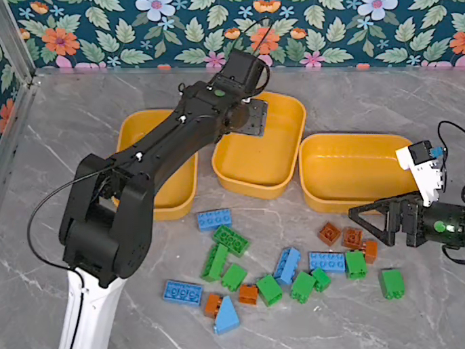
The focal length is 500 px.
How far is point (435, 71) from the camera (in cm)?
124.6
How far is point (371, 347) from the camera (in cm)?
82.8
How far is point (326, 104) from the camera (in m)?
1.160
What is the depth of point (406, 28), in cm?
116.8
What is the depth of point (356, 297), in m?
0.880
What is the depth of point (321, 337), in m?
0.837
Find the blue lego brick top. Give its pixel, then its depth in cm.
(211, 220), 95.6 cm
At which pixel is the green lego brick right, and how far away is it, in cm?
(393, 284), 89.1 cm
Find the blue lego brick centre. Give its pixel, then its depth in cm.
(287, 265), 88.1 cm
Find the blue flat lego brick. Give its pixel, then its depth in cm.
(327, 261), 89.8 cm
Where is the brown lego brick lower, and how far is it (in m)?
(249, 293), 0.875 m
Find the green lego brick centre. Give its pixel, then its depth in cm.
(354, 260), 89.6 cm
